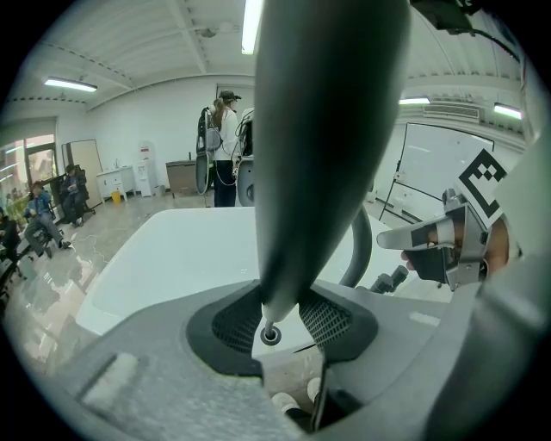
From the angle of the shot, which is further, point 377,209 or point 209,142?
point 377,209

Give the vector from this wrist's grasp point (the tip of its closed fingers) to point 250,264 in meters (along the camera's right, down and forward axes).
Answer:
(-0.201, 0.266, 0.752)

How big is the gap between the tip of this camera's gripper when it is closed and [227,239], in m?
0.74

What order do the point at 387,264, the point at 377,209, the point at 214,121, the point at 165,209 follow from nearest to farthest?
the point at 387,264, the point at 214,121, the point at 165,209, the point at 377,209

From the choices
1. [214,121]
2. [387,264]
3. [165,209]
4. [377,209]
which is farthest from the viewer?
[377,209]

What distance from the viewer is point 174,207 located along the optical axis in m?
1.93

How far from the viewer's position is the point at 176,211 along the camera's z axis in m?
0.67

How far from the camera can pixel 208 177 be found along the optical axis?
119.3 cm

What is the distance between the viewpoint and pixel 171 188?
2187 millimetres

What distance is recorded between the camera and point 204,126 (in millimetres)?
1049

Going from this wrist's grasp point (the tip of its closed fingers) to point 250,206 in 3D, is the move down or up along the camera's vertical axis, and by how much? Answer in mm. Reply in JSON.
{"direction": "up", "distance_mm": 160}

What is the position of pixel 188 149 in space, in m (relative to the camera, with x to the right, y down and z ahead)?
(-1.972, -1.525, 2.326)

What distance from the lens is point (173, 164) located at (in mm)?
1990

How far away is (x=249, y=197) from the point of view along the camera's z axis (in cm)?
109.0

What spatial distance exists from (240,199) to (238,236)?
1.255ft

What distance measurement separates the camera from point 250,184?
107.6 cm

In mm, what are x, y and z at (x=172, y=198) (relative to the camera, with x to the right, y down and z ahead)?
(-2213, -423, 2258)

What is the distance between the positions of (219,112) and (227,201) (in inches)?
38.23

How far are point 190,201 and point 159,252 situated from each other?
6.801 ft

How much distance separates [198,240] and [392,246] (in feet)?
2.85

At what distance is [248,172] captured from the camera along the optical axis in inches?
40.96

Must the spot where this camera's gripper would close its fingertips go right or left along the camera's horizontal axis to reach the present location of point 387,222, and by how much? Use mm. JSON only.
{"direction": "right", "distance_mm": 2165}

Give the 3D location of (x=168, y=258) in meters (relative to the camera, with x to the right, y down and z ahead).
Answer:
(-0.616, 0.224, 0.581)

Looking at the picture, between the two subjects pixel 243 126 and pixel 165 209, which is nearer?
pixel 243 126

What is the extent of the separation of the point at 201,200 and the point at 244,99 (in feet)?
8.03

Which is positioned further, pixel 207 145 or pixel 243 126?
pixel 207 145

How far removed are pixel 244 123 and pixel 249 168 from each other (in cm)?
35.4
